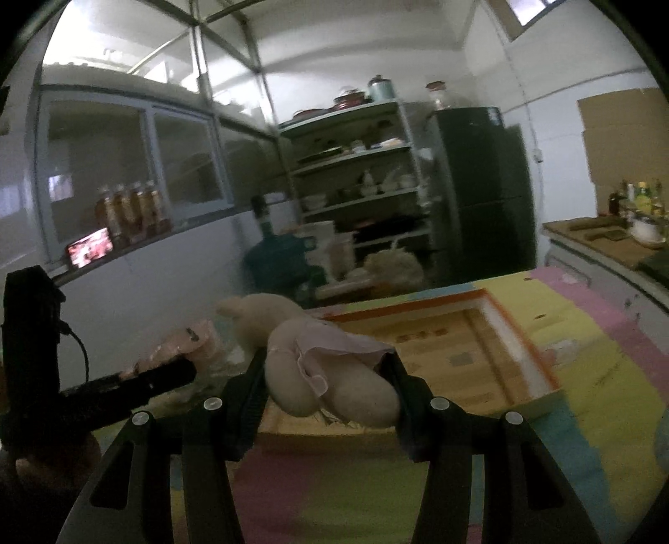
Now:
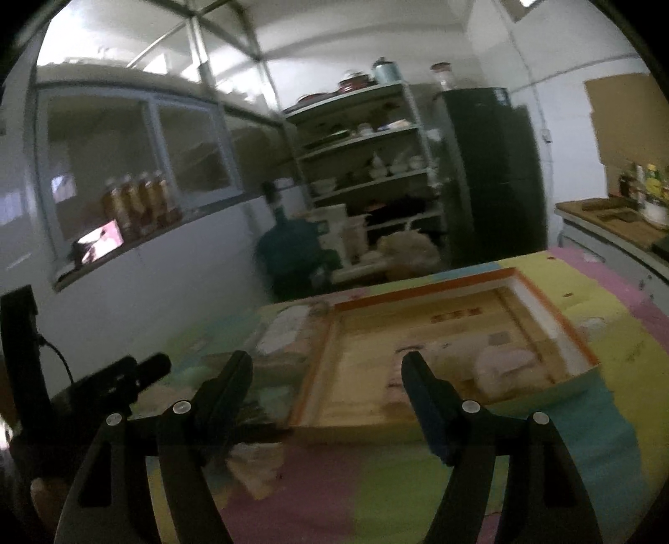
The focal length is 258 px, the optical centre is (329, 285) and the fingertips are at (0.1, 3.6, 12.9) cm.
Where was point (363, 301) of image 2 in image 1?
[335, 318]
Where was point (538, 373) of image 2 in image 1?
[497, 395]
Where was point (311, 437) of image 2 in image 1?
[270, 443]
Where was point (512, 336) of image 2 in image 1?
[475, 357]
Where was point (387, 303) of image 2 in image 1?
[357, 321]
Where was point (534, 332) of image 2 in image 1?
[498, 354]
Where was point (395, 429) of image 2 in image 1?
[353, 439]
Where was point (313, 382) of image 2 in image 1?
[279, 392]
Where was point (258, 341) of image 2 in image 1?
[233, 351]
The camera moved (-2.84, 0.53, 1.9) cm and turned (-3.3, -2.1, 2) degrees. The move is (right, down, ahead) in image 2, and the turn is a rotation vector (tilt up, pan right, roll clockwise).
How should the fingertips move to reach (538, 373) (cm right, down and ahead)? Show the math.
In image 1: (497, 395)
Lens distortion: too large to triangulate
Estimated depth ≈ 14.6 cm
Right of the camera ≈ 16.6 cm
Down from the camera ≈ 7.0 cm
Offset = (right, down, depth) - fingertips = (16.6, 7.0, 14.6) - (0.1, 3.6, 12.9) = (16.5, 3.4, 1.7) cm
Would the fingertips close on that exact spot? no
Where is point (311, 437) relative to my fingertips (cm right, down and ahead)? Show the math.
In image 1: (270, 443)
Lens distortion: too large to triangulate
Estimated depth ≈ 21.0 cm
Right of the camera ≈ -1.7 cm
Down from the camera ≈ 14.1 cm
Offset = (right, down, depth) - fingertips = (-1.7, 14.1, 21.0) - (0.1, 3.6, 12.9) = (-1.8, 10.5, 8.1) cm
Would the fingertips close on that exact spot? no
